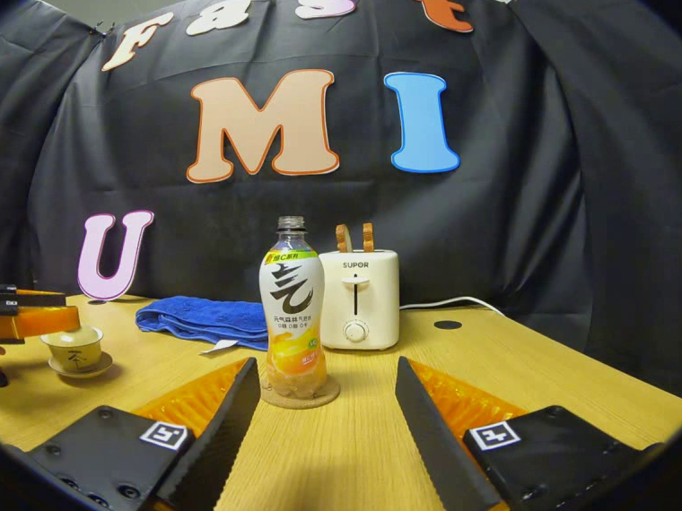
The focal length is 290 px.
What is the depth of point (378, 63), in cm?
69.2
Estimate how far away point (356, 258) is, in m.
0.403
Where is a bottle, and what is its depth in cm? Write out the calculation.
Pixel: (292, 283)
Endpoints: (263, 307), (321, 306)
Apparent size = √((321 - 263)² + (307 - 306)²) = 58 px
True size ≈ 5.4 cm
Distance from the camera = focal length × true size / apparent size = 290 × 5.4 / 58 = 27.0 cm
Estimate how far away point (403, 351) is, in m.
0.391
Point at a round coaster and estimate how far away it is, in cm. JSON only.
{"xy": [327, 393], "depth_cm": 27.3}
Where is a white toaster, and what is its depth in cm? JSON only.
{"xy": [359, 301], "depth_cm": 39.7}
